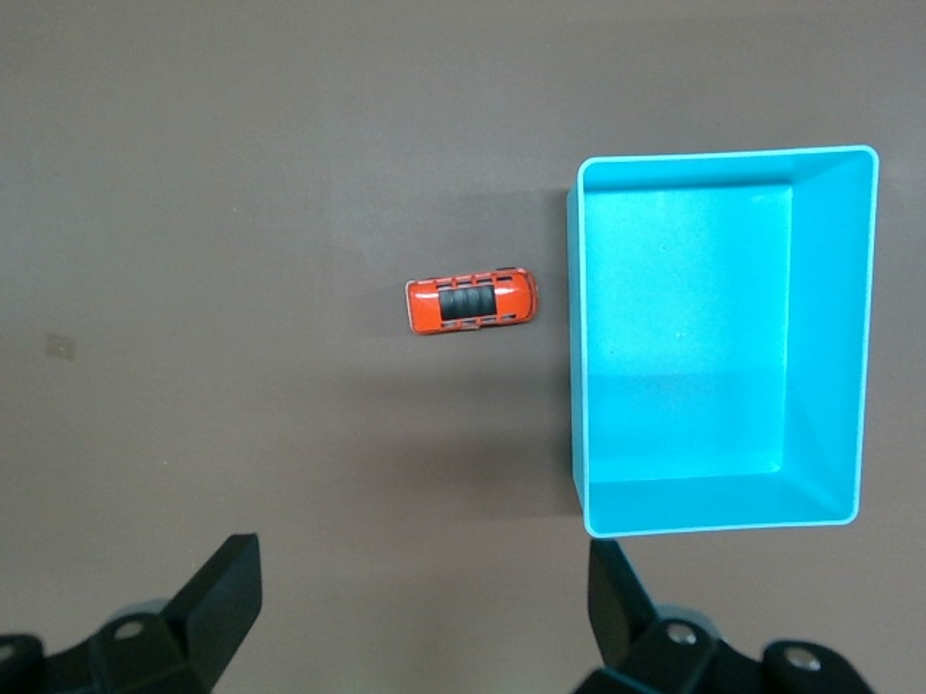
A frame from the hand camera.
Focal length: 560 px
- How much does the bus @ x=470, y=302 measure along its longest side?
- approx. 0.120 m
- Does a 0.07 m opening suffice to grasp the bus @ x=470, y=302 across its width?
- yes
- What's the distance to the bus @ x=470, y=302 from the camera position?
- approx. 0.503 m
- What is the Euclidean distance between the bus @ x=470, y=302 and the empty box @ x=725, y=156?
- approx. 0.236 m
- Tell me how far into the scene the empty box @ x=725, y=156 sits, measured from the camera.
- approx. 0.434 m
